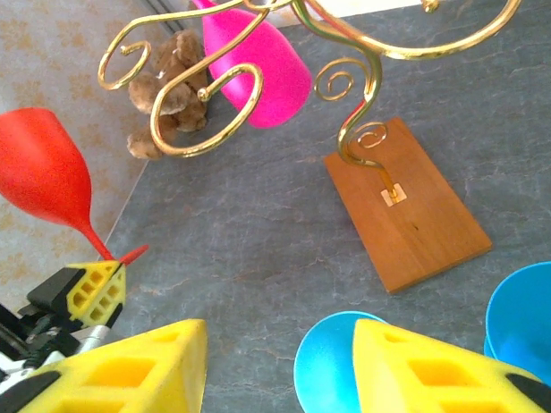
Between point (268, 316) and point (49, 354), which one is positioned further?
point (268, 316)

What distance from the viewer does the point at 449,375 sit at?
0.071 metres

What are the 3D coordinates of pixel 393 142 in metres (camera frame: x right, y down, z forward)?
(0.157, -0.085, 0.464)

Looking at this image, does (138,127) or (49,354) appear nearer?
(49,354)

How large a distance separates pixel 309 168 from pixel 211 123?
0.263 m

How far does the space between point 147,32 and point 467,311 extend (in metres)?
0.817

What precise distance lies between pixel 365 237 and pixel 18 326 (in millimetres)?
346

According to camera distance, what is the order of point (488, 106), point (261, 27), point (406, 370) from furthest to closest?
point (488, 106) > point (261, 27) > point (406, 370)

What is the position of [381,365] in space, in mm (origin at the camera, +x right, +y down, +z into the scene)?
(22, 32, 70)

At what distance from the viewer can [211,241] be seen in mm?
565

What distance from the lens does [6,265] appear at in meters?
0.621

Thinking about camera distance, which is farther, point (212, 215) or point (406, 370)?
point (212, 215)

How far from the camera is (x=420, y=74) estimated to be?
1.690 feet

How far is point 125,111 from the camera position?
0.768 meters

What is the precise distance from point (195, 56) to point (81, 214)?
424 mm

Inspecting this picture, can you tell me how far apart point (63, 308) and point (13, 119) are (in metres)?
0.181

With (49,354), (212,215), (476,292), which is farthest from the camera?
(212,215)

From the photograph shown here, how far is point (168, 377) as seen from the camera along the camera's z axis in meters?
0.064

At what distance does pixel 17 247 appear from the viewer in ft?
2.069

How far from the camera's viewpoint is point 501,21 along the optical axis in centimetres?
11.4

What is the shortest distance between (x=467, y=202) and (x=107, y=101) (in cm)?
69.6

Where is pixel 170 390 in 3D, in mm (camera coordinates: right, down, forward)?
(-20, 34, 65)

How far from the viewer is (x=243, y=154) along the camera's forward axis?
617 mm
